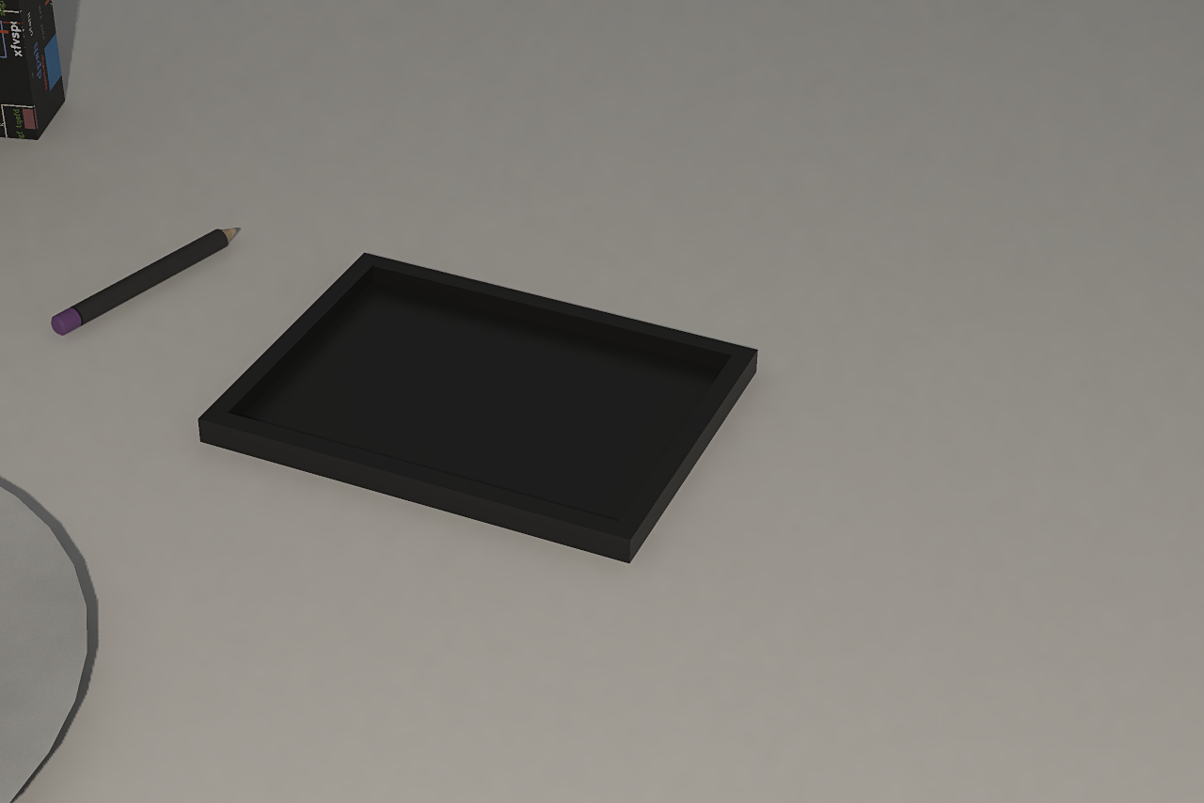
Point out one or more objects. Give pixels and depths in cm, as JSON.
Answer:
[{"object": "pen", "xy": [141, 280], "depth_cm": 87.0}]

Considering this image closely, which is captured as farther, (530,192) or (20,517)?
(530,192)

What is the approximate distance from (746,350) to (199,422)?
0.667ft

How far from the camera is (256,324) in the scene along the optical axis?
2.817 ft

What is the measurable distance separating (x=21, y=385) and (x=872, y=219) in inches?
13.93

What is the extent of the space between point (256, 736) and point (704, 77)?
469 millimetres

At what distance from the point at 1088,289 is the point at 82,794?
45.2cm

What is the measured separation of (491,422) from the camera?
31.63 inches

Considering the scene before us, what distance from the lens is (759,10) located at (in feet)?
3.604

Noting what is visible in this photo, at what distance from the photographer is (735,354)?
830mm

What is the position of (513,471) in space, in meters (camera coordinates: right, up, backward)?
(-0.031, -0.025, -0.780)

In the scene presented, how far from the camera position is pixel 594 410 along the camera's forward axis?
811mm

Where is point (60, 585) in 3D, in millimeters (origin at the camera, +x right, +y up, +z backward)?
(-172, -58, -706)

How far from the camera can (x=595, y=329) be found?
84.9 centimetres

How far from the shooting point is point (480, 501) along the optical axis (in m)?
0.756

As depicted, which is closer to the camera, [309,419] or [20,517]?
[20,517]

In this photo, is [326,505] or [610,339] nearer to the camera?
[326,505]

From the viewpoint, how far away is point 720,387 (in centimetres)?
81.2
